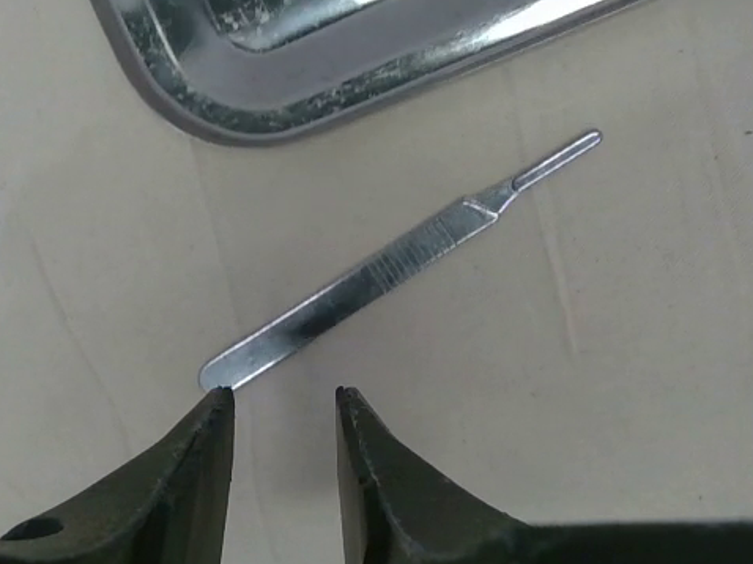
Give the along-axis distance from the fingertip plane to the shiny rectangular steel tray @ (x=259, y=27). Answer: 0.064 meters
